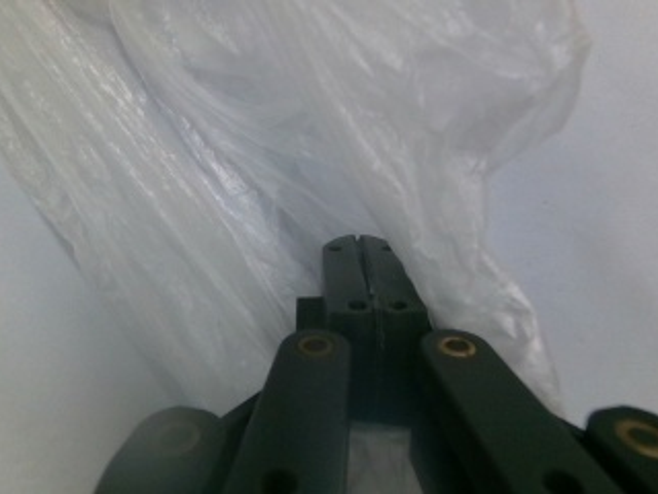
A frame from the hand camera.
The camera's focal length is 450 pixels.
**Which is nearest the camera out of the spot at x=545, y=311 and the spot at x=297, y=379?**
the spot at x=297, y=379

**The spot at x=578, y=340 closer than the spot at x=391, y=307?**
no

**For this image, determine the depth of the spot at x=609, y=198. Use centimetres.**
about 12.9 centimeters

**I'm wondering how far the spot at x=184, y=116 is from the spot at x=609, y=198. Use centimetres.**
about 11.9 centimeters

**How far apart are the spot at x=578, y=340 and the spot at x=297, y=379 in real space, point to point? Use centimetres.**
about 9.1 centimeters

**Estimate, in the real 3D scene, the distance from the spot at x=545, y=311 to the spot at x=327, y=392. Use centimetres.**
about 8.1 centimeters

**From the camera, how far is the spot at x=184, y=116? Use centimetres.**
about 11.2 centimeters

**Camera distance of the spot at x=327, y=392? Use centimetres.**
about 6.1 centimeters

